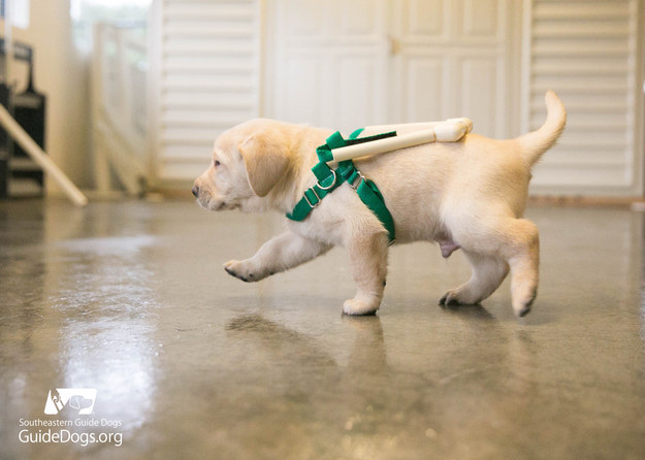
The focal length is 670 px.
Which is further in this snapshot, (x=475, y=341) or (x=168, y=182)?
(x=168, y=182)

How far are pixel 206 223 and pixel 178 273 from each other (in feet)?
6.45

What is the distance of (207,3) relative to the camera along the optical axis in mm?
6754

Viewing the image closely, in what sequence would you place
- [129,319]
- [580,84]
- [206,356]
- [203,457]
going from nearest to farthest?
[203,457] < [206,356] < [129,319] < [580,84]

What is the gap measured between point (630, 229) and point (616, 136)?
3.20 metres

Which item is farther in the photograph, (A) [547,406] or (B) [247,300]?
(B) [247,300]

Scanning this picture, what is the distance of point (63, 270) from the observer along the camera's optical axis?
2023 mm

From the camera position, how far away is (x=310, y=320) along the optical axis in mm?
1380

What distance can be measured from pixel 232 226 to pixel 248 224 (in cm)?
18

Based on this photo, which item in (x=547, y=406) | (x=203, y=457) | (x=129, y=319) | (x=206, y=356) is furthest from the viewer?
(x=129, y=319)

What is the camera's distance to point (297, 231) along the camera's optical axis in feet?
4.97

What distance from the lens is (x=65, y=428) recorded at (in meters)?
0.78

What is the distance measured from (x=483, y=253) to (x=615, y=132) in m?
5.85

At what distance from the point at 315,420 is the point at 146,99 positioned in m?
7.24

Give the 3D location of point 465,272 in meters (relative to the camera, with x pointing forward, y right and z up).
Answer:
(2.15, 0.46, -0.14)

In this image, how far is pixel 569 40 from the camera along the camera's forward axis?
21.4ft

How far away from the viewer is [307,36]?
6691mm

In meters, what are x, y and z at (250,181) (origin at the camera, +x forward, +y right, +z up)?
(1.44, -0.16, 0.11)

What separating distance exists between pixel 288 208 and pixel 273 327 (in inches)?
12.0

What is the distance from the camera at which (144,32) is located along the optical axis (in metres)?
7.43

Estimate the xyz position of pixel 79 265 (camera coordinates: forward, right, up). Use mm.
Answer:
(2145, -774, -114)

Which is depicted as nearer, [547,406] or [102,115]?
[547,406]

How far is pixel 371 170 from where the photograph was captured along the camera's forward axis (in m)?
1.45
